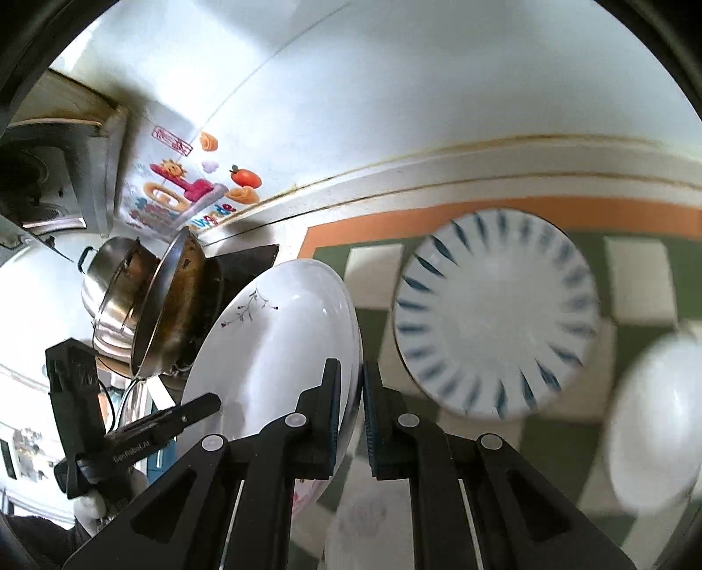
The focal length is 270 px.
Prompt: what depth is the surface at 129,249 at
Answer in a sentence.
Response: Looking through the camera, the surface at 129,249 is about 54.4 centimeters away.

Prompt: Give me the depth of the surface at 248,251. Answer in a sentence.
Response: The distance between the camera and the surface at 248,251 comes out to 51.6 centimeters.

Prompt: What's the depth of the steel pot seen at 116,298 in this frame? Answer in a sentence.
Response: The z-distance from the camera to the steel pot seen at 116,298 is 52.0 centimeters.

Prompt: Please tell me the depth of the surface at 479,113 as seen from the camera. Answer in a sentence.
Response: From the lens, the surface at 479,113 is about 18.8 centimeters away.

Prompt: Compare the depth of the surface at 168,378 and the surface at 465,347. Which is farther? Answer in a sentence.
Response: Checking the surface at 168,378 against the surface at 465,347, the farther from the camera turns out to be the surface at 168,378.

Prompt: Give the depth of the surface at 410,193 relative to the camera. Answer in a sentence.
Response: Measured from the camera, the surface at 410,193 is 31.3 centimeters away.

Prompt: Is the surface at 309,287 more distant from the camera than 10 centimeters?
Response: Yes

Prompt: I need the actual distance from the surface at 410,193 to the steel pot seen at 116,298, not the on-screen one. Answer in a sentence.
Response: The actual distance between the surface at 410,193 and the steel pot seen at 116,298 is close to 72.9 centimeters.

